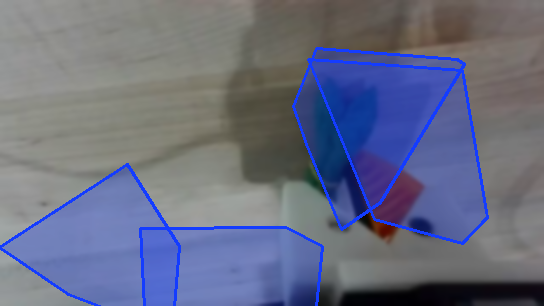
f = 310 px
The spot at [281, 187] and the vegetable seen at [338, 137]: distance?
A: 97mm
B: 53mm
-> B
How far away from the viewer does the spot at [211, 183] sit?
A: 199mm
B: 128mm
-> A
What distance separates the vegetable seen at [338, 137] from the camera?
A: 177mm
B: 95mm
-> A
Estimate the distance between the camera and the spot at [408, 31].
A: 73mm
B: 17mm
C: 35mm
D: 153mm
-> D
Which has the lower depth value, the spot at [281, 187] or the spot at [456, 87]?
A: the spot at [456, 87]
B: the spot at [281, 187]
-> A
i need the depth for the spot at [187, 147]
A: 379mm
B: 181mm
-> B
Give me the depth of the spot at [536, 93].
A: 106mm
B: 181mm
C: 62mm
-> B
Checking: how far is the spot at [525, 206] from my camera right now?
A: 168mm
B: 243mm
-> B
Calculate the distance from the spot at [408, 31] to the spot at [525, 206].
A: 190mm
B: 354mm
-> A
